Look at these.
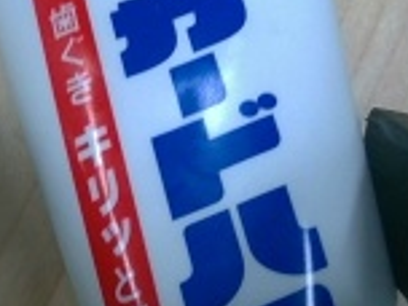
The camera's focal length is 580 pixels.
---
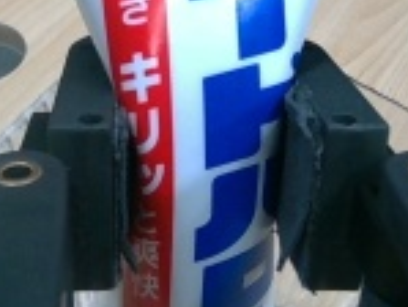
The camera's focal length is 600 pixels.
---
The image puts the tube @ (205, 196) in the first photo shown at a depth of 84 mm.
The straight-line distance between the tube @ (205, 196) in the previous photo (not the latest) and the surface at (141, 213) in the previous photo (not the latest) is 9 mm.
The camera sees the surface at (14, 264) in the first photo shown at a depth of 100 mm.
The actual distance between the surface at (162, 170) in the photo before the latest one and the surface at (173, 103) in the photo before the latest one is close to 10 mm.
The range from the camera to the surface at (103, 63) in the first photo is 81 mm.
